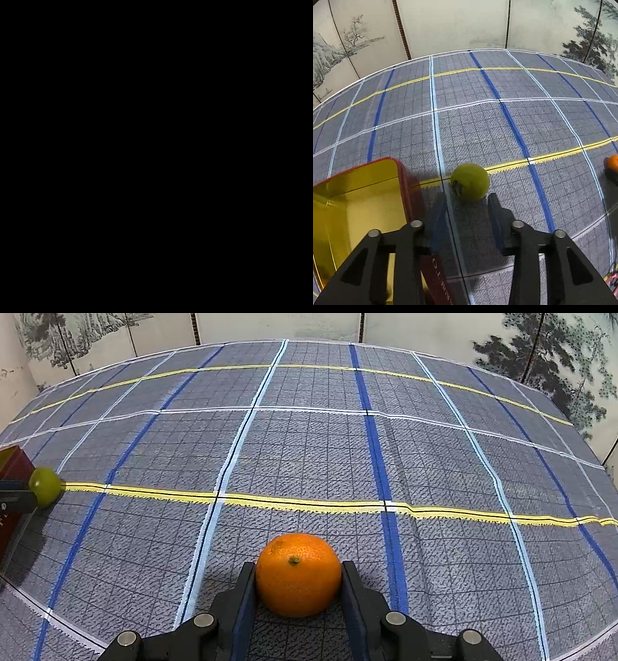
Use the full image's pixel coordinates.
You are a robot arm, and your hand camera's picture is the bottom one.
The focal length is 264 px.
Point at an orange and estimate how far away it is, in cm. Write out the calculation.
Position in the image: (297, 574)
Opposite edges: (255, 575), (341, 575)
Span in the image = 341 - 255 = 86 px
Physical span ~ 3.5 cm
Depth = focal length * physical span / span in the image = 264 * 3.5 / 86 = 10.7 cm
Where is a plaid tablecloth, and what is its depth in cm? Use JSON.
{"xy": [448, 452], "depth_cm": 18.6}
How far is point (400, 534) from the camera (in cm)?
13.9
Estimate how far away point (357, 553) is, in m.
0.134
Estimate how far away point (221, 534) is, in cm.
14.3
